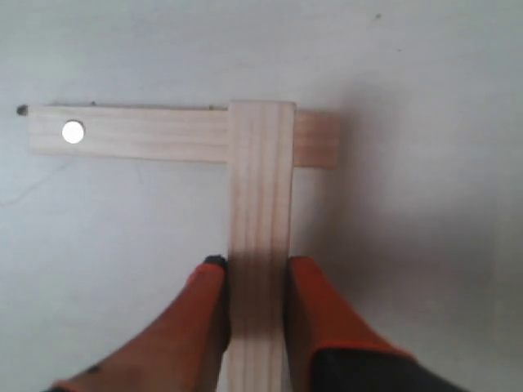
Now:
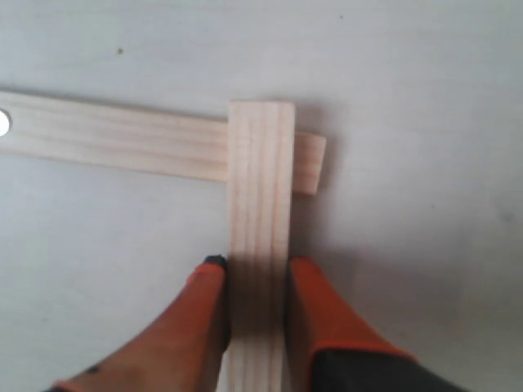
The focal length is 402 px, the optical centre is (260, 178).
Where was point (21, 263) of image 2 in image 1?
[151, 286]
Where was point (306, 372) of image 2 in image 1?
on the gripper
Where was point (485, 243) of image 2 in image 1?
out of view
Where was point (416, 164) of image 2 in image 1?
[494, 172]
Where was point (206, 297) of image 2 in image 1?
on the gripper
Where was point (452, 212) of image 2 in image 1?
out of view
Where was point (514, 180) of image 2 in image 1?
out of view
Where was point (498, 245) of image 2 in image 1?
out of view
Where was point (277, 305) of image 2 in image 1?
moved
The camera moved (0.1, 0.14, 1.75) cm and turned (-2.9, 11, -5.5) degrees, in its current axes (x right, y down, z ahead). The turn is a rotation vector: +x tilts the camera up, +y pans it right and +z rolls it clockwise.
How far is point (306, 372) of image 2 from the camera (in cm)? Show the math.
In image 1: it moves with the camera, so can't triangulate
Depth by eye ≈ 8.2 cm
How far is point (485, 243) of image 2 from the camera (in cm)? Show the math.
In image 1: out of view, so can't triangulate
Depth by eye ≈ 12.5 cm
